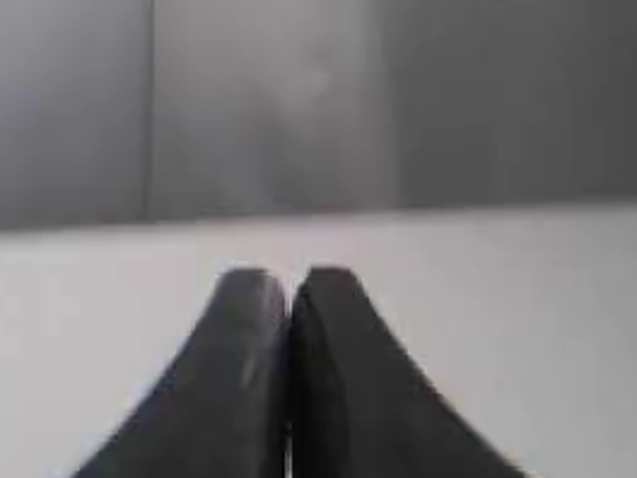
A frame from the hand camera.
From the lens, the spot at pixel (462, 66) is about 34.6 inches away.
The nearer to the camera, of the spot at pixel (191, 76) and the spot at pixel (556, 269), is the spot at pixel (556, 269).
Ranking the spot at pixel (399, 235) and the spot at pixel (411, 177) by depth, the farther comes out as the spot at pixel (411, 177).
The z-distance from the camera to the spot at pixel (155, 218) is 36.9 inches.
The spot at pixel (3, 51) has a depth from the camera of 34.6 inches.
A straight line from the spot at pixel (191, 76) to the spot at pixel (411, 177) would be 7.2 inches long.
